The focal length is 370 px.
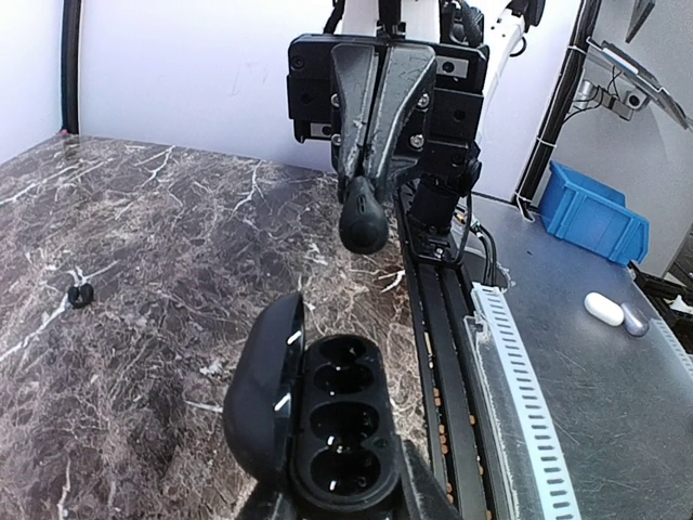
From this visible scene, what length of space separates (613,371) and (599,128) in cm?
73.6

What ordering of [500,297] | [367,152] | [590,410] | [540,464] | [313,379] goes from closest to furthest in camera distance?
[313,379], [367,152], [540,464], [590,410], [500,297]

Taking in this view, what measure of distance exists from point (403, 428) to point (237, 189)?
40.3 cm

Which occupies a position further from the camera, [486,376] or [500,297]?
[500,297]

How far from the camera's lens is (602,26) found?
57.1 cm

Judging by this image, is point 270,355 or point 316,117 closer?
point 270,355

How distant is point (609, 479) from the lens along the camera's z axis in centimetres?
22.5

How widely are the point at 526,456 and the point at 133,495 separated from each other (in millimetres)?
286

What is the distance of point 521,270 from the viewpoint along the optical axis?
1.607 ft

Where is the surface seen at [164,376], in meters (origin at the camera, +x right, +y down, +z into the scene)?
(-0.130, 0.086, 0.250)

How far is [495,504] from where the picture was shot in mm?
211

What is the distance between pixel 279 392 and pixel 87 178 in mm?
565

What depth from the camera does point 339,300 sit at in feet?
1.205

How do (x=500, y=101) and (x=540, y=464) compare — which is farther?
(x=500, y=101)

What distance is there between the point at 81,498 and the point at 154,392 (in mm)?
97

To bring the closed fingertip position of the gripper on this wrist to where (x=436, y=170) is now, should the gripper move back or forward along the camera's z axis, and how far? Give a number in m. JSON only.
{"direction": "forward", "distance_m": 0.100}

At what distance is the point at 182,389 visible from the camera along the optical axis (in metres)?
0.246

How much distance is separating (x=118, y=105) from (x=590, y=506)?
0.972 meters

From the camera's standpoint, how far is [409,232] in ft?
1.625

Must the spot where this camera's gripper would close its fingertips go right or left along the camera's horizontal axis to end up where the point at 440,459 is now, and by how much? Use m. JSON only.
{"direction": "right", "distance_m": 0.072}

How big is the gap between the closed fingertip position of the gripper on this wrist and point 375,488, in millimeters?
28

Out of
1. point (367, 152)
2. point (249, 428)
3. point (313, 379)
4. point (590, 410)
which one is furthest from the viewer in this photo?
point (590, 410)

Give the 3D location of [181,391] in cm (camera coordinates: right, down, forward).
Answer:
(-11.4, 9.5, 24.4)

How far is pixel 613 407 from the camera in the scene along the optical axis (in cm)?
29.6

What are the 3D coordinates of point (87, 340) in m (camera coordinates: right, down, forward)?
(-0.206, 0.065, 0.253)

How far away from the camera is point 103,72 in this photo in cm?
61.4

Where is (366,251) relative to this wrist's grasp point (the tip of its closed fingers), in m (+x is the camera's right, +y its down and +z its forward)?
(0.007, -0.057, 0.024)
